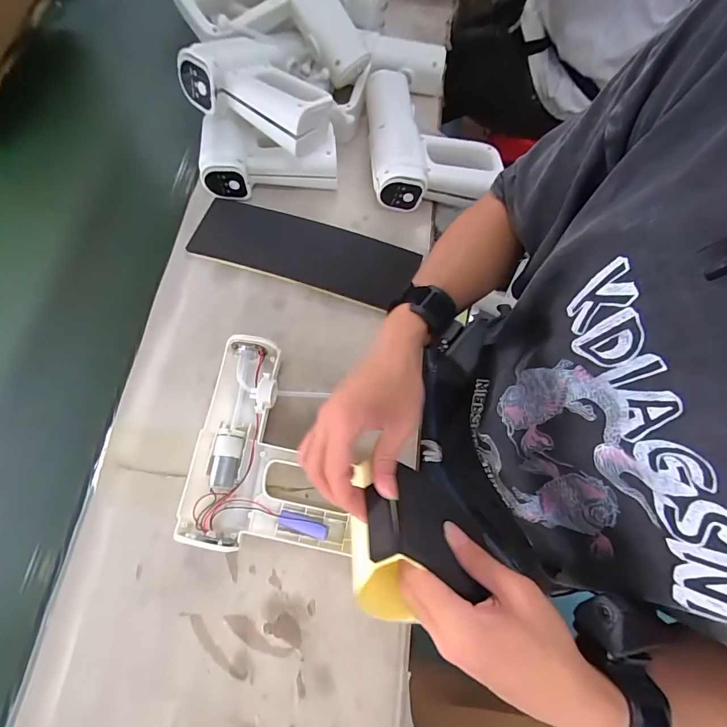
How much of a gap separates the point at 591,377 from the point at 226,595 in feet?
1.257

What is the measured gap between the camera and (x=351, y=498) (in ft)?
0.951

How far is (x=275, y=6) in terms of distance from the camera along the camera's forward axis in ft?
1.674

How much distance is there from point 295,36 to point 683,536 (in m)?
0.731

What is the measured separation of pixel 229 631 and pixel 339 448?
0.782 feet

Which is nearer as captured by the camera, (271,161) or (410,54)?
(271,161)

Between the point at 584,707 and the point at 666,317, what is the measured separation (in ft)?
0.785

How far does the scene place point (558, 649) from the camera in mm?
244

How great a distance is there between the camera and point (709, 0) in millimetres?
194

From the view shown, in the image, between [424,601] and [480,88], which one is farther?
[480,88]

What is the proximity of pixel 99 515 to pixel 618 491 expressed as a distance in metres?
0.483

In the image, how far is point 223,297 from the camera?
0.490 m

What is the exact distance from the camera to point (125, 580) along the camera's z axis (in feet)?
1.243

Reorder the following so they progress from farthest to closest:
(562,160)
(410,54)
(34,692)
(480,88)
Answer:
1. (480,88)
2. (410,54)
3. (34,692)
4. (562,160)

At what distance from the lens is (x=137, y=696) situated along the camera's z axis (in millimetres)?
348

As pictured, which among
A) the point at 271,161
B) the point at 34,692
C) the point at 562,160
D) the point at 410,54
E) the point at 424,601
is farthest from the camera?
the point at 410,54

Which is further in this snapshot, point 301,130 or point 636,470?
point 301,130

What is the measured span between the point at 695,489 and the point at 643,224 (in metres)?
0.156

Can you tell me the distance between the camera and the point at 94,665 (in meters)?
0.355

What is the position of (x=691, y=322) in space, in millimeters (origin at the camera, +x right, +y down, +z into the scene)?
(176, -22, 209)

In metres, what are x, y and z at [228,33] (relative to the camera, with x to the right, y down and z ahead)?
(-0.172, -0.419, 0.494)

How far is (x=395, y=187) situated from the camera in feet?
1.670

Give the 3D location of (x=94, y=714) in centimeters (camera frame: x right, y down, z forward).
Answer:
(-23.7, 31.0, 34.3)
